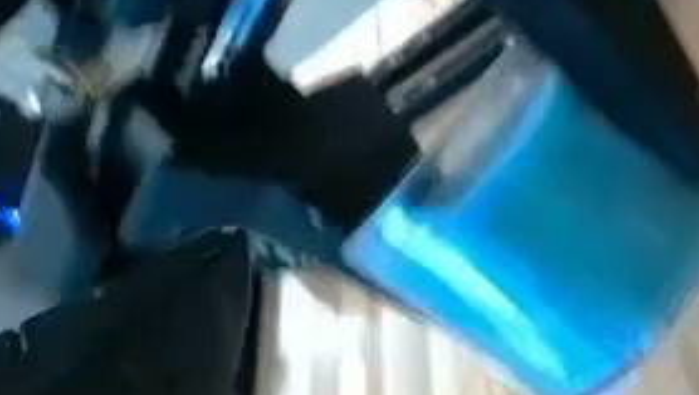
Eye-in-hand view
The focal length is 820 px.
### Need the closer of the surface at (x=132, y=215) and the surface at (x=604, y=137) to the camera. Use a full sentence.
From the camera's viewpoint, the closer of the surface at (x=132, y=215) and the surface at (x=604, y=137) is the surface at (x=604, y=137).

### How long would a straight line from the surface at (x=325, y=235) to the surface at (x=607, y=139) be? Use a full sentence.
From the surface at (x=325, y=235) to the surface at (x=607, y=139) it is 60 mm.

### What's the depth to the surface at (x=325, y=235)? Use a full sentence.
In camera coordinates, the surface at (x=325, y=235) has a depth of 155 mm.

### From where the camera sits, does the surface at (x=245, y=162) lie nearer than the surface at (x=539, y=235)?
nope

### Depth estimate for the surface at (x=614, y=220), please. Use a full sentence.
The camera is separated from the surface at (x=614, y=220) by 113 mm.

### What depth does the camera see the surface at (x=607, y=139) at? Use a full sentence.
In this image, the depth of the surface at (x=607, y=139) is roughly 114 mm.

